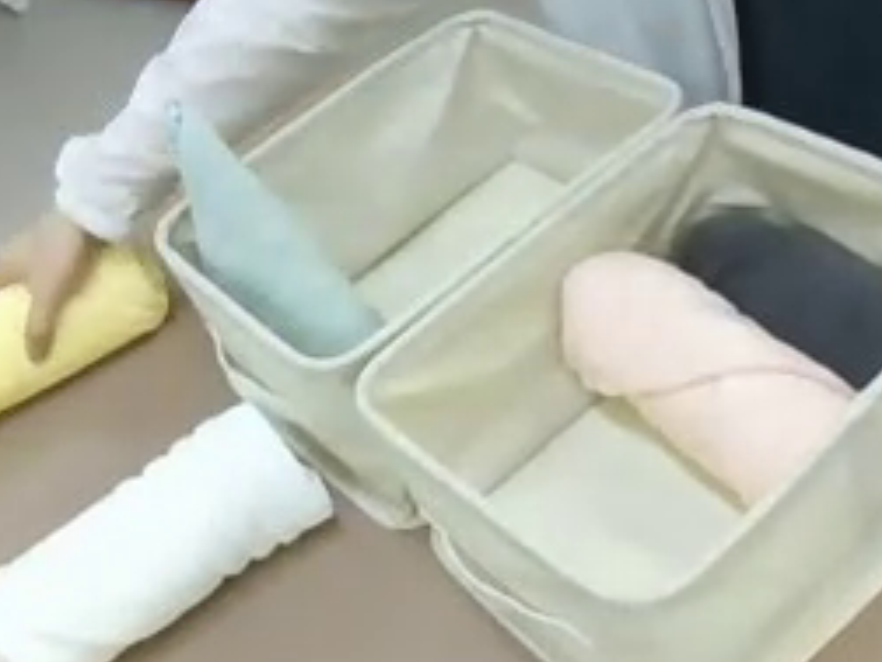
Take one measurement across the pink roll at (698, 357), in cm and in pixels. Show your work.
Actual size: about 7.3 cm
Edges: (650, 421), (733, 312)
Size in pixels = sqrt((733 - 650)^2 + (421 - 312)^2) = 137 px
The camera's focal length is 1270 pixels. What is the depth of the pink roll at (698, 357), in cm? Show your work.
Depth = focal length * actual size / size in pixels = 1270 * 7.3 / 137 = 67.7 cm
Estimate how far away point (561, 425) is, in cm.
75.0
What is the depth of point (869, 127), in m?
0.69
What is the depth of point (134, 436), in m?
0.85
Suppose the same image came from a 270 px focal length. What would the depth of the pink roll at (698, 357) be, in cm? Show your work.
Depth = focal length * actual size / size in pixels = 270 * 7.3 / 137 = 14.4 cm
